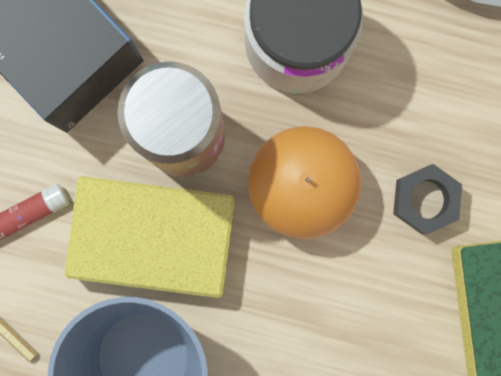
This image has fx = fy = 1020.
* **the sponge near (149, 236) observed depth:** 24.5 inches.
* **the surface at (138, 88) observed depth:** 20.6 inches.
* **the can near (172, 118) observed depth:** 20.5 inches.
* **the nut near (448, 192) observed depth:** 25.0 inches.
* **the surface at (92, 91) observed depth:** 24.2 inches.
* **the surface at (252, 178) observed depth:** 24.0 inches.
